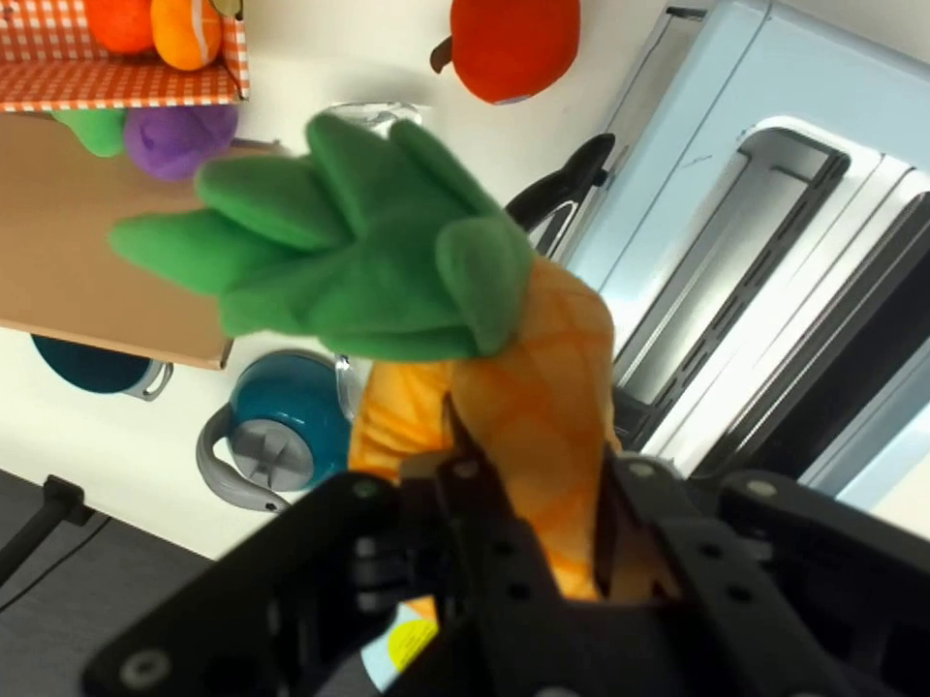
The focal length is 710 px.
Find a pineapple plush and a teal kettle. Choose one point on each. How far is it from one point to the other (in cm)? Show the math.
Pineapple plush: at (351, 245), depth ≈ 14.9 cm
Teal kettle: at (282, 422), depth ≈ 56.7 cm
Difference in the image plane ≈ 10.6 cm
Depth difference = 56.7 − 14.9 = 41.8 cm
Distance = √(difference in the image plane² + depth difference²) = √(10.6² + 41.8²) = 43.1 cm
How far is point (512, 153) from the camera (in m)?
0.50
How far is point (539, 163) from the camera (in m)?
0.50
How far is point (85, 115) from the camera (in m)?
0.51
